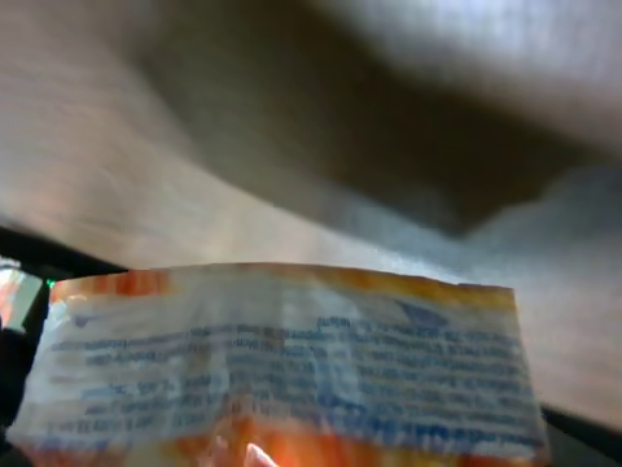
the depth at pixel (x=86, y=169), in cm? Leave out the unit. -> 11.4
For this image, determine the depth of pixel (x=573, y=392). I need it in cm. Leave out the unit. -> 19.2
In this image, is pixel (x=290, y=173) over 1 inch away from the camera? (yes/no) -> yes
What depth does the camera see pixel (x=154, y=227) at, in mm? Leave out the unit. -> 160
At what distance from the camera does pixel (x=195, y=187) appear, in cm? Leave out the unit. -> 9.8
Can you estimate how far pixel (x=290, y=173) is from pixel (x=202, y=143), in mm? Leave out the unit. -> 17
